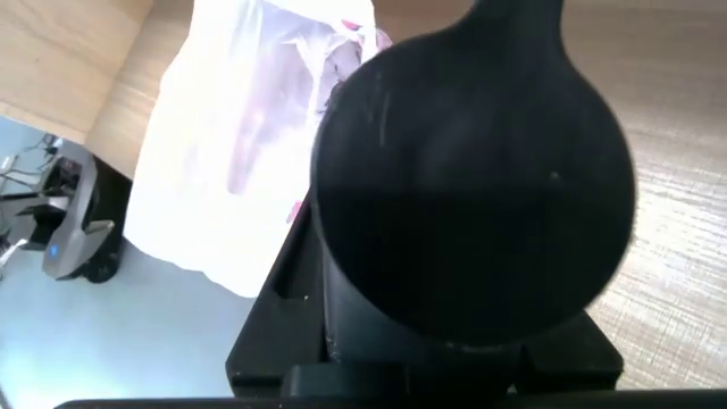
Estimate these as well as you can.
Camera distance of the point at (612, 299)?
1. 47 cm
2. 81 cm
3. 28 cm
3.
Camera distance of the point at (102, 386)?
1. 227 cm
2. 123 cm
3. 420 cm
2.
Camera distance of the point at (88, 355)?
1. 130 cm
2. 74 cm
1.
Camera distance of the point at (183, 68)?
1. 62 cm
2. 39 cm
2.
Camera distance of the point at (50, 108)?
1. 28 cm
2. 60 cm
2.
Camera distance of the point at (27, 234)?
1. 76 cm
2. 149 cm
3. 293 cm
2.
What's the camera's distance to the point at (640, 234)?
1. 48 cm
2. 28 cm
2.
